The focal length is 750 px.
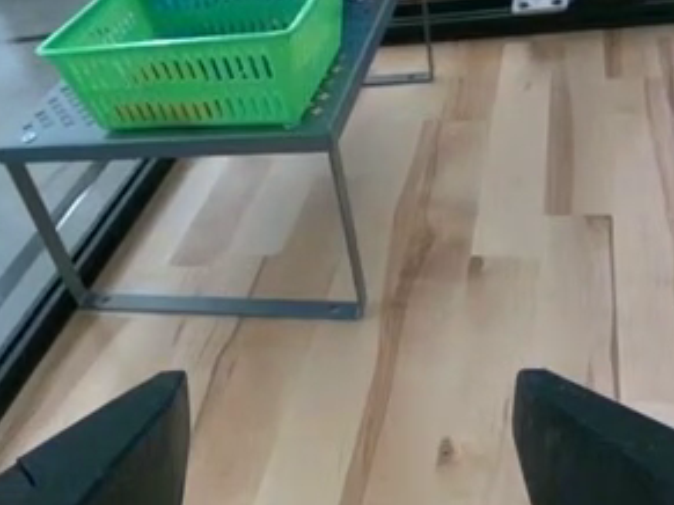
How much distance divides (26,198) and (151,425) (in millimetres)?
432

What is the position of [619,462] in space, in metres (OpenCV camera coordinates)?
(0.030, 0.022, 0.081)

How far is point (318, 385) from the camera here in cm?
43.4

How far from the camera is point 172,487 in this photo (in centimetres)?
9.2

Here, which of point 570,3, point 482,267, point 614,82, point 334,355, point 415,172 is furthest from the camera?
point 570,3

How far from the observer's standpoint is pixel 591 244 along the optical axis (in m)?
0.49

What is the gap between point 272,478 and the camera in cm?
39.1

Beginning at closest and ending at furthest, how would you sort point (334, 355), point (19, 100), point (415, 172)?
point (334, 355)
point (415, 172)
point (19, 100)

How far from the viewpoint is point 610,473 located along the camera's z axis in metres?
0.08

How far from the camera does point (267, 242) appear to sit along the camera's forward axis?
21.54 inches

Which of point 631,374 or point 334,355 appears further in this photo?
point 334,355

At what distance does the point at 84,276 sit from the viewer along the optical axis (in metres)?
0.54

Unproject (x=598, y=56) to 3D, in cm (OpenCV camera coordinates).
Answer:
(22.6, -17.0, 66.9)

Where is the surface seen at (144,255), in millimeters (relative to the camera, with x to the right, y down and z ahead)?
(-146, 3, 561)

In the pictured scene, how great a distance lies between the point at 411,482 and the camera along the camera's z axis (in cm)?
37.5

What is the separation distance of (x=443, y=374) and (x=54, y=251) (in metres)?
0.27

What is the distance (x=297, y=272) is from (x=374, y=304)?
0.214 feet

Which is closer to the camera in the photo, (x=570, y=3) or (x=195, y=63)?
(x=195, y=63)

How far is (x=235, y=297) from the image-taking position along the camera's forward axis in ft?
1.66

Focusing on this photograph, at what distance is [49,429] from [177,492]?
0.39 m

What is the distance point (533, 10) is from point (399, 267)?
347 mm

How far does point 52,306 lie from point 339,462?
9.47 inches

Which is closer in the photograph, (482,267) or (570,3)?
(482,267)
